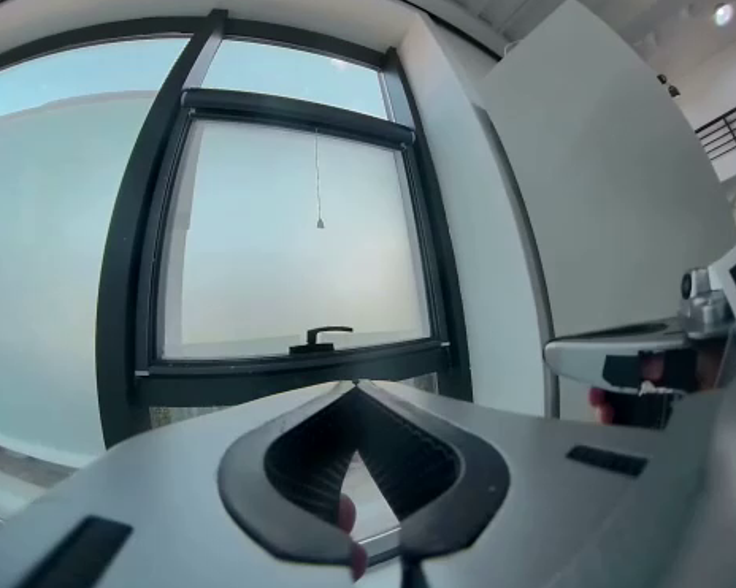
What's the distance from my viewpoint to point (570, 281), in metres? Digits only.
0.435
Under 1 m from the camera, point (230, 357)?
yes
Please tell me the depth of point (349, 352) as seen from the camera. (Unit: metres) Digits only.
0.626
